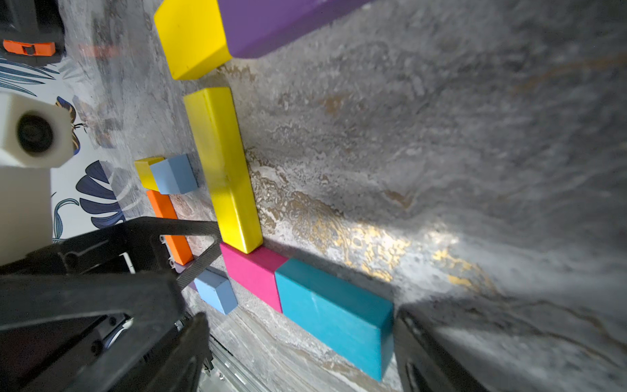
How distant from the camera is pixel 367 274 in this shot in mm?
102

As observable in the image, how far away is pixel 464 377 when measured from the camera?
0.06 m

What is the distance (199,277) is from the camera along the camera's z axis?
23.9 centimetres

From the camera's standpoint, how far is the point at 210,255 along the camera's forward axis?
0.16 metres

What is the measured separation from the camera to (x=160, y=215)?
256 mm

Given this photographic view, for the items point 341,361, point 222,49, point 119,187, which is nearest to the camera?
point 222,49

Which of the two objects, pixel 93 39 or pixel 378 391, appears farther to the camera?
pixel 93 39

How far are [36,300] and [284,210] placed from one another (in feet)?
0.32

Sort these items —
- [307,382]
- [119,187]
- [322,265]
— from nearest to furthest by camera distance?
[322,265], [307,382], [119,187]

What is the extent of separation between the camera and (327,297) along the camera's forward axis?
10.5 cm

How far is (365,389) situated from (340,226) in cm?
9.8

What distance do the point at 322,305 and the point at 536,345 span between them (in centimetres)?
7.1

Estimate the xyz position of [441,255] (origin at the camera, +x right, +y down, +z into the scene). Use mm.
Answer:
(42, 18, 78)

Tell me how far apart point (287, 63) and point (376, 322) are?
0.10 meters

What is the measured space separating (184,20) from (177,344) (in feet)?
0.41

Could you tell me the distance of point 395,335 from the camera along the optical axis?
0.317ft

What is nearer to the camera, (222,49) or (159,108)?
(222,49)

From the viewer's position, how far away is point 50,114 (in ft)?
0.44

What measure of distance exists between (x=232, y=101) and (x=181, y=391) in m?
0.12

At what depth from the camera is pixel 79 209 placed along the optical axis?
56.7cm

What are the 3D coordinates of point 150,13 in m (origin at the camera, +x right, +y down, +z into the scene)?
(-0.111, -0.116, 0.151)

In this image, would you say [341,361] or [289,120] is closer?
[289,120]

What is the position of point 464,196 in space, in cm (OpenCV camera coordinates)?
(4.4, 0.0, 6.8)
